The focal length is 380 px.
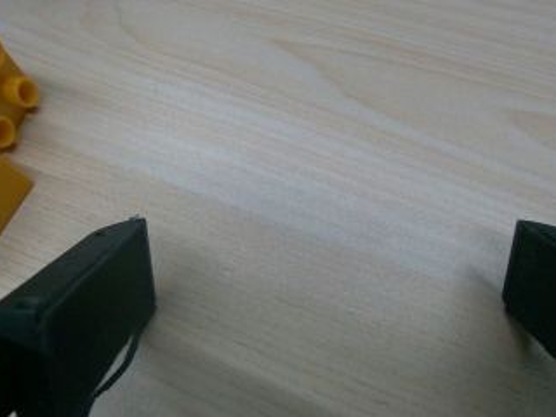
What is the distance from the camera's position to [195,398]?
0.289 ft

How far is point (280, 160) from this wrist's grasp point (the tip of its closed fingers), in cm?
2.6

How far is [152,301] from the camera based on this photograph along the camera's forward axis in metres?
0.09

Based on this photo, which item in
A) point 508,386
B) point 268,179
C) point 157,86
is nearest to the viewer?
point 508,386

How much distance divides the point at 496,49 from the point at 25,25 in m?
0.18

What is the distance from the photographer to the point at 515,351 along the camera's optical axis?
8.9 centimetres

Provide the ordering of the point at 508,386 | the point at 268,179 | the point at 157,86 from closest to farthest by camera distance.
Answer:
the point at 508,386 < the point at 268,179 < the point at 157,86

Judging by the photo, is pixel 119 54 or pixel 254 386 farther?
pixel 119 54

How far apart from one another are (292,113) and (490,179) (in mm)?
66

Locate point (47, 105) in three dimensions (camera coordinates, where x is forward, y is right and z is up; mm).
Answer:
(133, -79, 36)

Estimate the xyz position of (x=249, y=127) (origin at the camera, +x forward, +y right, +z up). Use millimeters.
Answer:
(125, -9, 27)

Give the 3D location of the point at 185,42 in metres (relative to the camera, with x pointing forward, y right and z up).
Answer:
(0.145, -0.035, 0.063)

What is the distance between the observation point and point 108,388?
90 mm

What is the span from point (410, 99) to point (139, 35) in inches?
4.16

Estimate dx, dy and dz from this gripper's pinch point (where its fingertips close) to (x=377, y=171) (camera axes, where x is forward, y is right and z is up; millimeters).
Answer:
(3, 17, 18)

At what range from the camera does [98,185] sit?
117mm

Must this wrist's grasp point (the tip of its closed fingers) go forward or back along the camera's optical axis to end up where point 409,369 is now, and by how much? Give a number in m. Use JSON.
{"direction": "back", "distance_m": 0.023}

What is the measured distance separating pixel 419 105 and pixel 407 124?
1.0 cm

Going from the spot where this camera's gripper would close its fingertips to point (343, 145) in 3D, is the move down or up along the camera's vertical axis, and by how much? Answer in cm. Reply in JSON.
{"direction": "up", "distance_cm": 2.7}

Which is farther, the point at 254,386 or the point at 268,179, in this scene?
the point at 268,179

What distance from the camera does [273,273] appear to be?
101 millimetres

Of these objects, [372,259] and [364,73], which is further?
[364,73]

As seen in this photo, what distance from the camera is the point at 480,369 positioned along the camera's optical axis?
88 mm

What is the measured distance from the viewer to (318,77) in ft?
0.44

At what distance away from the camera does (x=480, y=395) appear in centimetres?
8.5

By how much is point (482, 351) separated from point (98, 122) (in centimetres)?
13.3

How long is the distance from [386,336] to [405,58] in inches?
3.94
